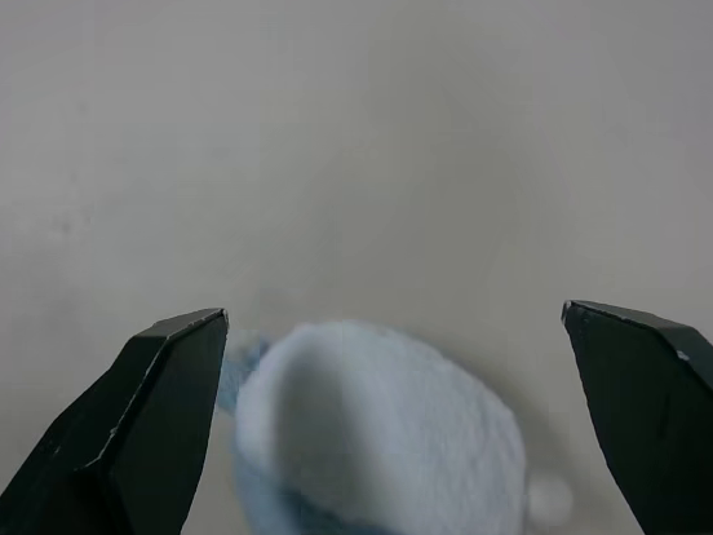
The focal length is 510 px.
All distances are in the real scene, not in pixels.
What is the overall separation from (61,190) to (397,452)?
5.53 inches

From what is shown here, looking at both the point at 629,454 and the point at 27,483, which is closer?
the point at 27,483

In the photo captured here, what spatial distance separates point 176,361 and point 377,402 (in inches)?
2.21

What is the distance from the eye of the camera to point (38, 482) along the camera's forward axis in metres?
0.06

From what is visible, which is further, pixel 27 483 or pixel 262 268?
pixel 262 268

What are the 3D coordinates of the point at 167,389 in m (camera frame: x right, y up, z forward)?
(-0.027, -0.017, 0.072)

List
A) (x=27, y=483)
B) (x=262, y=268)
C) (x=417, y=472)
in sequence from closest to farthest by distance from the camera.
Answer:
1. (x=27, y=483)
2. (x=417, y=472)
3. (x=262, y=268)

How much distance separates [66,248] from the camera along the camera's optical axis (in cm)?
16.2

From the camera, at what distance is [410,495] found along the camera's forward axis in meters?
0.11

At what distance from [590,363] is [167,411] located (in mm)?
74

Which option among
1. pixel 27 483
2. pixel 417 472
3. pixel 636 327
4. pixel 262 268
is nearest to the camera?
pixel 27 483

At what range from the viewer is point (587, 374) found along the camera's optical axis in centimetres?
9.7

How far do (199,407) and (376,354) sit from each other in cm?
5.1

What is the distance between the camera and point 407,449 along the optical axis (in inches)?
4.53

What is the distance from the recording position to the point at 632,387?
8.3cm

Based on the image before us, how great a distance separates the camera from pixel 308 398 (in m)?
0.12

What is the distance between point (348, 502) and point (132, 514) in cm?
6.0

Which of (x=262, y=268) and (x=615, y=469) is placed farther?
(x=262, y=268)

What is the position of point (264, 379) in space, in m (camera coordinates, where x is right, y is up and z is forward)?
(-0.022, -0.027, 0.122)

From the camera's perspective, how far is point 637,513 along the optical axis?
8.1 centimetres

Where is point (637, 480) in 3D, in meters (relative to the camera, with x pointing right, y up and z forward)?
(0.045, -0.034, 0.082)

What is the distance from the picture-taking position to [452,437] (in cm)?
11.9

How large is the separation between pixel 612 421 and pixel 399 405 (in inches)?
1.81
